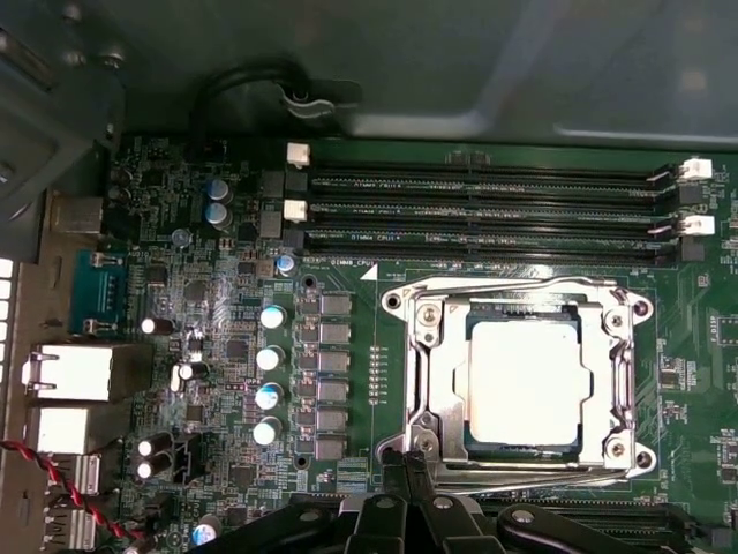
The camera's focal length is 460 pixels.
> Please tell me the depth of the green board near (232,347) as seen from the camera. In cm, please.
Approximately 17.1 centimeters
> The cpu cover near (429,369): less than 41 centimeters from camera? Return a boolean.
True
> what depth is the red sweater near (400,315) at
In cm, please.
No red sweater in view
